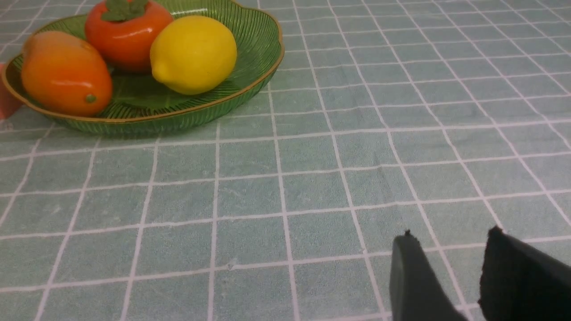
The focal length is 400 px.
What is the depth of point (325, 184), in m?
0.303
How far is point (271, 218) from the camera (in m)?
0.279
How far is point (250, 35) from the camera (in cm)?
45.3
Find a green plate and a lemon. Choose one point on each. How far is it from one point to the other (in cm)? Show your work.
Green plate: at (173, 115), depth ≈ 30.9 cm
Lemon: at (193, 48), depth ≈ 35.8 cm
Offset in the image plane ≈ 6.6 cm
Depth offset = 35.8 − 30.9 = 4.9 cm
Straight-line distance = √(offset in the image plane² + depth offset²) = √(6.6² + 4.9²) = 8.2 cm
